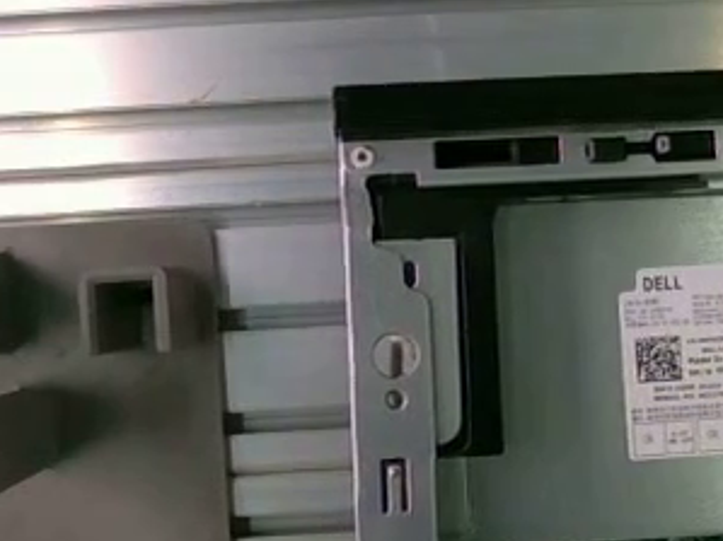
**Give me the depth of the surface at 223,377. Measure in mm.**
368 millimetres

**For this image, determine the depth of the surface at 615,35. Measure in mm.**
370 millimetres

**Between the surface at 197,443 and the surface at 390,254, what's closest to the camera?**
the surface at 390,254

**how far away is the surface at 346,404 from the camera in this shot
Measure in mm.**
369 millimetres

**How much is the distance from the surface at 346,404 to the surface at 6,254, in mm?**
141 millimetres

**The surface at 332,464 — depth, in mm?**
368 millimetres

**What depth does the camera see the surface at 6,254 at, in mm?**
364 millimetres

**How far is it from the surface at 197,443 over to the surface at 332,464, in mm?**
52 millimetres

